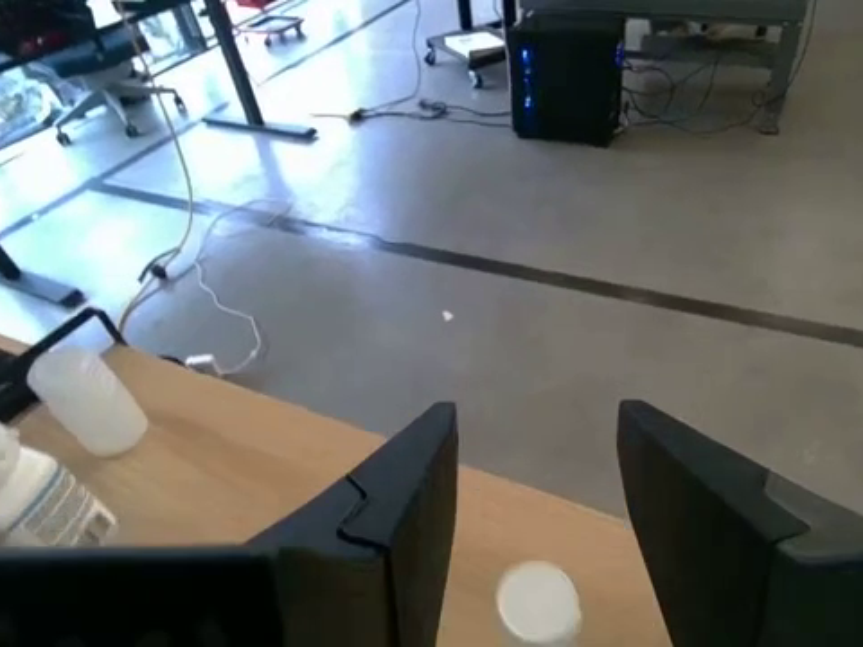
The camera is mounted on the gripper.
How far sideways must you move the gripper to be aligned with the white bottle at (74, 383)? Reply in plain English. It comes to 222mm to the left.
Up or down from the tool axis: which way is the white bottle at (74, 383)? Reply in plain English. The gripper should go down.
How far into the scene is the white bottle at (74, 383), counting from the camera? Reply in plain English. That's 292mm.
